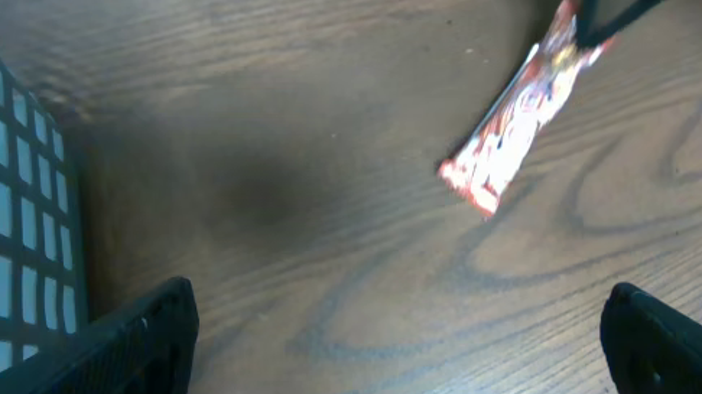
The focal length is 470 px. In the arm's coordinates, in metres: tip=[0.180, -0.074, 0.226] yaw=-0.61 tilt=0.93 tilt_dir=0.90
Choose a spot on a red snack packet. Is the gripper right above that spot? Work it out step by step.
Red snack packet: at (480, 171)
Where the gripper would land: (368, 356)
Error right in the image ~ 0.081 m
Error up in the image ~ 0.132 m
Image right, in the arm's axes = (cos(yaw), sin(yaw)) = (cos(-0.61), sin(-0.61)) = (0.820, -0.573)
Image up, in the arm's axes = (-sin(yaw), cos(yaw)) = (0.573, 0.820)
Move = error right * image right + error up * image up = 0.081 * (0.820, -0.573) + 0.132 * (0.573, 0.820) = (0.142, 0.062) m
New position = tip + move = (0.180, -0.074) + (0.142, 0.062) = (0.322, -0.012) m
Distance to move = sqrt(0.142**2 + 0.062**2) = 0.155 m
Lined up (within 0.02 m)? 0.155 >= 0.02, so no
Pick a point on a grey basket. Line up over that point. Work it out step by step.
Grey basket: at (12, 290)
Where the gripper would land: (368, 356)
Error right in the image ~ -0.159 m
Error up in the image ~ 0.020 m
Image right, in the arm's axes = (cos(yaw), sin(yaw)) = (cos(-0.61), sin(-0.61)) = (0.820, -0.573)
Image up, in the arm's axes = (-sin(yaw), cos(yaw)) = (0.573, 0.820)
Move = error right * image right + error up * image up = -0.159 * (0.820, -0.573) + 0.020 * (0.573, 0.820) = (-0.119, 0.108) m
New position = tip + move = (0.180, -0.074) + (-0.119, 0.108) = (0.061, 0.034) m
Distance to move = sqrt((-0.119)**2 + 0.108**2) = 0.161 m
Lined up before moving (within 0.02 m)? 0.161 >= 0.02, so no
